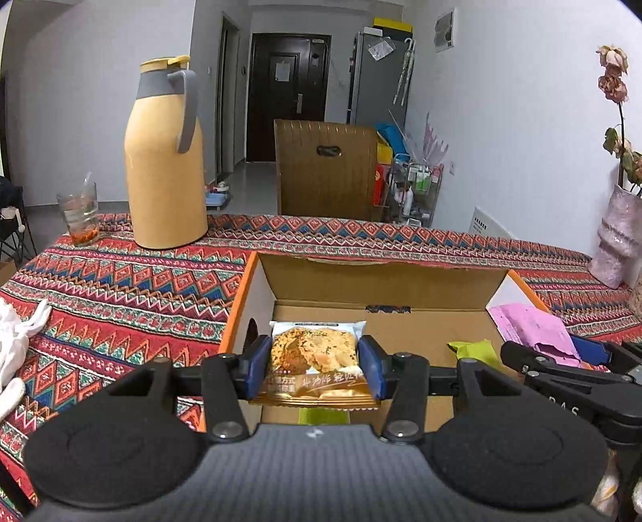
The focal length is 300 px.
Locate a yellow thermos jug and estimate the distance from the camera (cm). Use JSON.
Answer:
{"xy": [165, 161], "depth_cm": 38.9}

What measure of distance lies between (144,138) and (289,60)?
451.2 centimetres

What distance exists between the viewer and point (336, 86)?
398.9 cm

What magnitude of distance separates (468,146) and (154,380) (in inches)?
73.55

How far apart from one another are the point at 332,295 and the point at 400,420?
0.960ft

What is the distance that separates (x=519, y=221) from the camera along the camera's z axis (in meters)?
1.073

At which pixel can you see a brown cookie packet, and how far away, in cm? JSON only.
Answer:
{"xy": [313, 357], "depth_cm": 13.5}

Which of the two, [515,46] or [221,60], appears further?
[221,60]

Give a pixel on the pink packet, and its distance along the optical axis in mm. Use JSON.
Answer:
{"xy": [534, 331], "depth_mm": 175}

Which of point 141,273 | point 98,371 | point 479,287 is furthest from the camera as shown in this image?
point 141,273

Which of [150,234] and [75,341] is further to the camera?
[150,234]

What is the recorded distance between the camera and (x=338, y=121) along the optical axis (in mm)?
4295

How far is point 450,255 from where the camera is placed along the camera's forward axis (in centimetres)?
52.2

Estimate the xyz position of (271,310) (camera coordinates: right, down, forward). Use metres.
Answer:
(-0.051, 0.048, 0.337)

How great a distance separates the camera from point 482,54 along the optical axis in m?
1.179

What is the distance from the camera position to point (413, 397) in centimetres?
7.5

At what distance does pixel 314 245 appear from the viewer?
0.507 meters

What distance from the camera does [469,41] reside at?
1.277 metres

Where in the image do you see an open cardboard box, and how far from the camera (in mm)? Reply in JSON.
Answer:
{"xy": [381, 281], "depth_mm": 346}

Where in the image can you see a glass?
(79, 215)

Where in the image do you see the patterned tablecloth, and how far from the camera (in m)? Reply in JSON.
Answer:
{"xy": [120, 288], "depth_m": 0.351}

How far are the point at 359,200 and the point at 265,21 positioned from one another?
417.0cm

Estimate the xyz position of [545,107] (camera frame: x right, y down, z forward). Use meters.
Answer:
(0.921, -0.644, 0.810)
